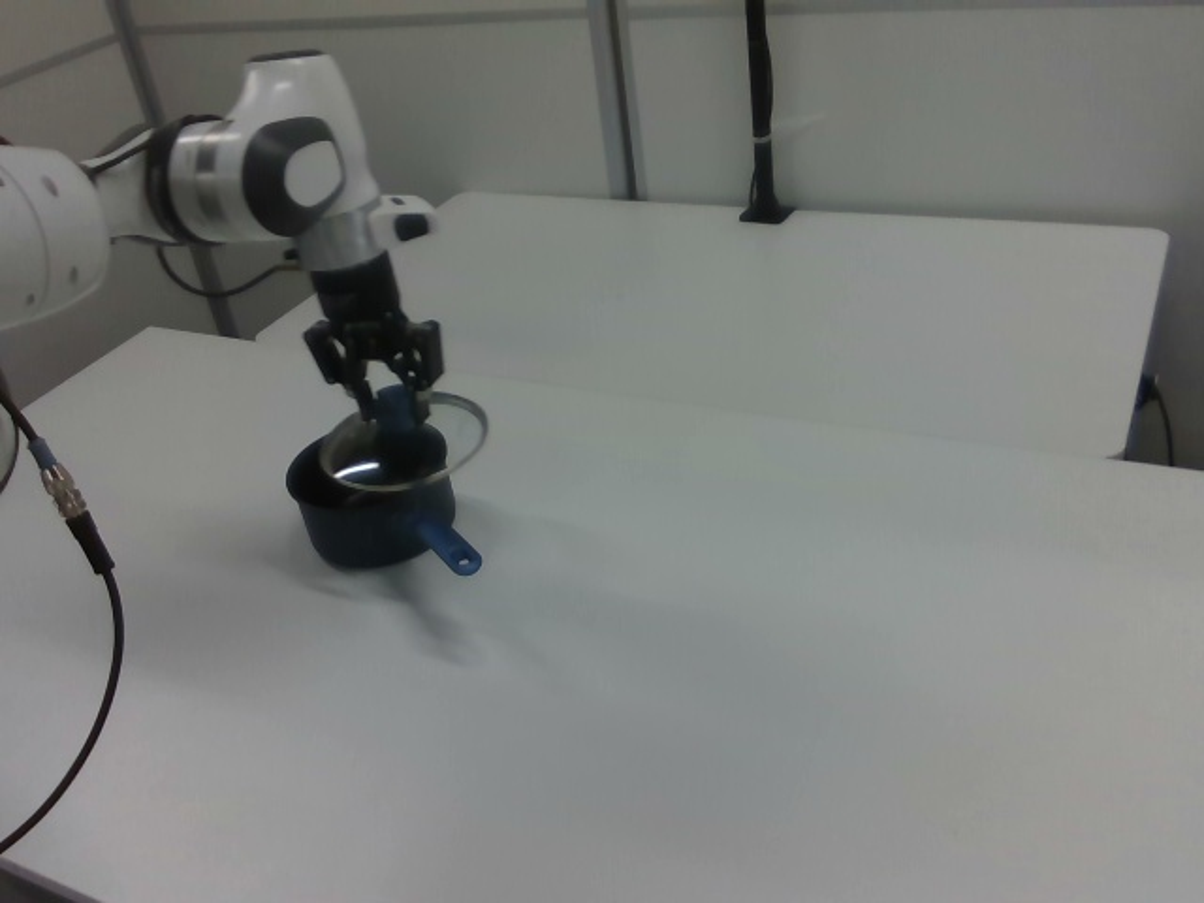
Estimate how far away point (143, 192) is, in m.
0.916
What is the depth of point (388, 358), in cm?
108.0
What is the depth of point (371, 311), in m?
1.045
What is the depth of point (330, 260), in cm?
100.9
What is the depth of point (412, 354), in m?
1.103
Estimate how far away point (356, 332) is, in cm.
108.4
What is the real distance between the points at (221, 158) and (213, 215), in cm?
4.6
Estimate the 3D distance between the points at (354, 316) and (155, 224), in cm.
18.9
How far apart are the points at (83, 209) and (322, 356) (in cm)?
40.9
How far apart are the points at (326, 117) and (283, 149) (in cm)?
7.7
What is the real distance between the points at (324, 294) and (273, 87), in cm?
19.2
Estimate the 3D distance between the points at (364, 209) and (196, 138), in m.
0.154
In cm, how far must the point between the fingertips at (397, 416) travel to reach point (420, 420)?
3.6
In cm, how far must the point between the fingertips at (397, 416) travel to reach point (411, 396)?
4.6
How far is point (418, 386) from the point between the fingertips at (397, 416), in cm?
5.7
